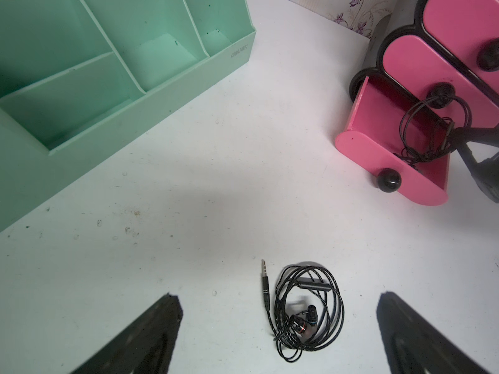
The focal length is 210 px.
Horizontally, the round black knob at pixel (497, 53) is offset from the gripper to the right.
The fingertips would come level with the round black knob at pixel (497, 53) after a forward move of 0.185m.
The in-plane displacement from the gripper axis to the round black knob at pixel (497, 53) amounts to 0.221m to the right and 0.103m up.
